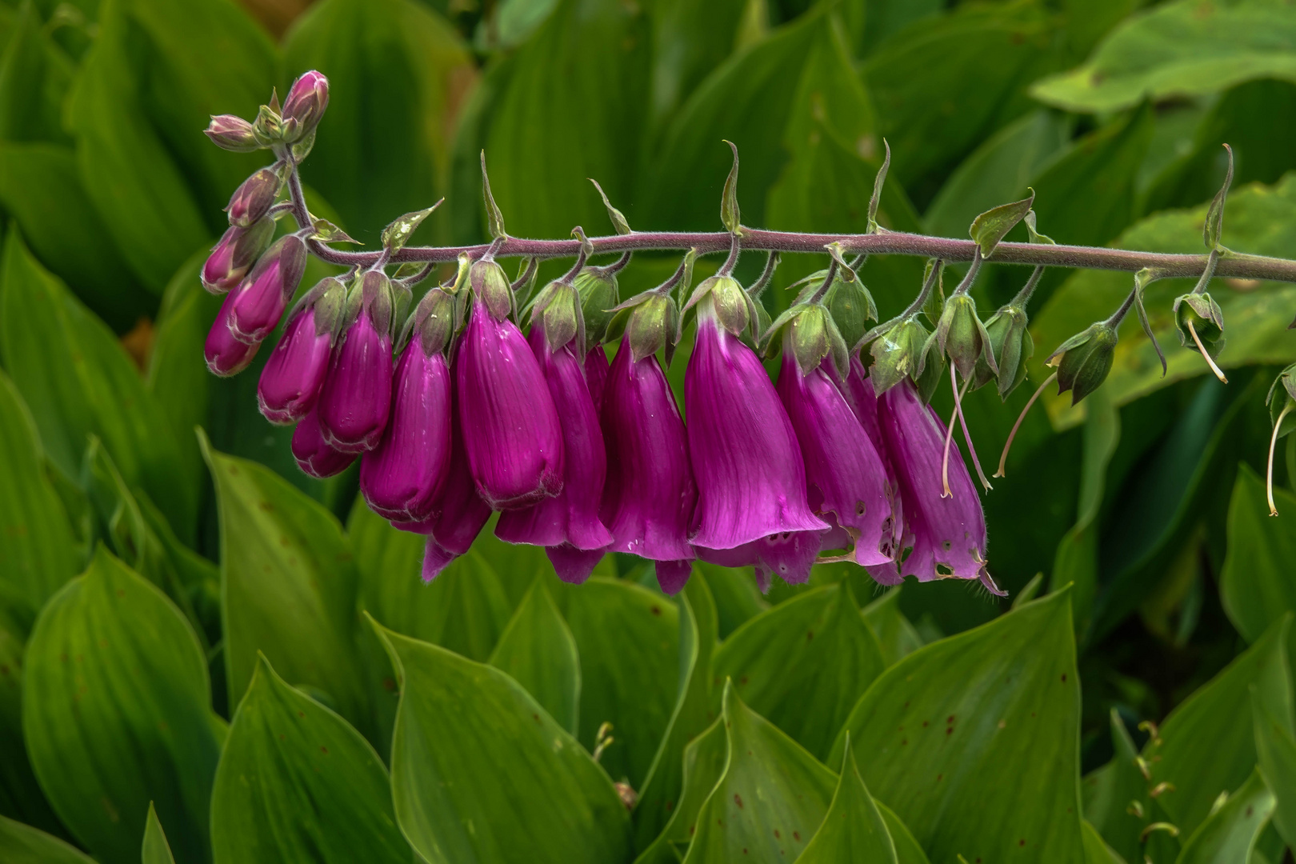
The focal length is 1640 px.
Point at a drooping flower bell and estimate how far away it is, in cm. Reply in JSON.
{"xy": [742, 445], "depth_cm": 27.3}
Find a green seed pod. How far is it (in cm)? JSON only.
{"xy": [1085, 360], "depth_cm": 27.8}
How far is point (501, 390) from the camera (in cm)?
26.1
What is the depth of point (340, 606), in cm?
41.5
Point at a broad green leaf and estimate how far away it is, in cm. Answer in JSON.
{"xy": [286, 586], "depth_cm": 40.2}
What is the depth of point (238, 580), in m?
0.391
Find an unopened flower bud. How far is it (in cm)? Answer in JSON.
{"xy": [361, 370], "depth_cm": 26.1}
